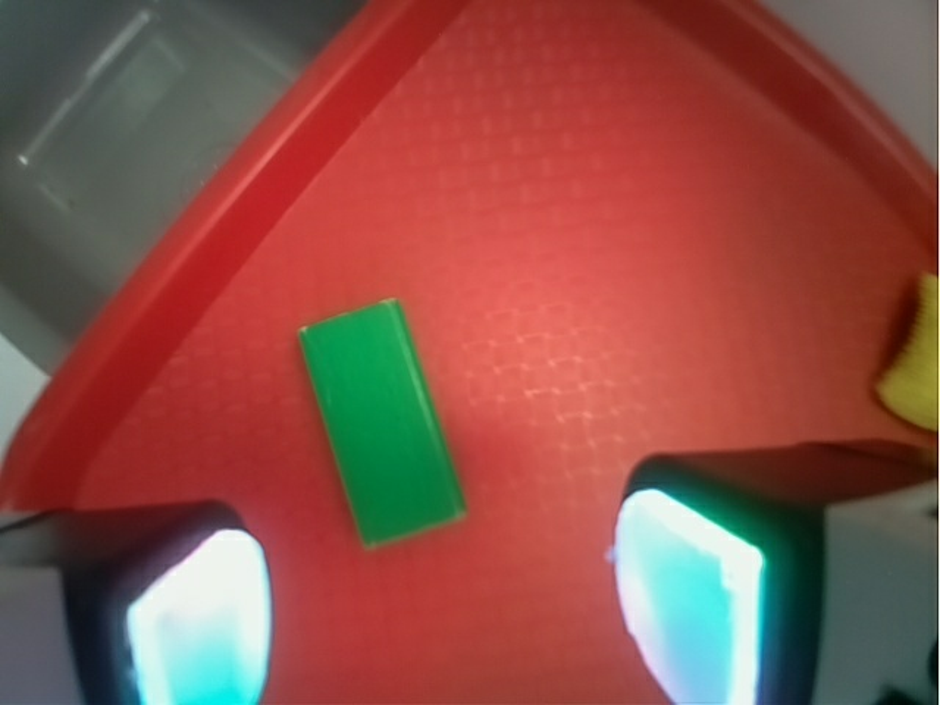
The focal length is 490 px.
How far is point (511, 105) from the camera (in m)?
0.151
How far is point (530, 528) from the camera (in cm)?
14.0
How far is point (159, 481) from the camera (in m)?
0.137
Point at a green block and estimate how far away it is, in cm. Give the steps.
Pixel: (382, 423)
Endpoints: (346, 312), (417, 533)
Size in the image = √((417 - 346)² + (533 - 312)²) = 232 px
Real size ≈ 6.2 cm
Depth = focal length · real size / size in the image = 490 · 6.2 / 232 = 13.1 cm
